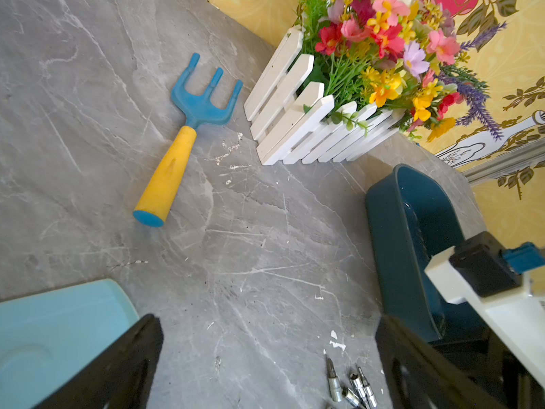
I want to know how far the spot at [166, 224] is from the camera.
Its depth is about 208 millimeters.
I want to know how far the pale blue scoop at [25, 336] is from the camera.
Its depth is about 139 millimeters.
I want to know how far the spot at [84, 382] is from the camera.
Its depth is about 62 millimeters.
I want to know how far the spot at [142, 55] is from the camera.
Its depth is about 256 millimeters.
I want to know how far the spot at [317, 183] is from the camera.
Its depth is about 341 millimeters.
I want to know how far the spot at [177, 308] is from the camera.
Its depth is about 191 millimeters.
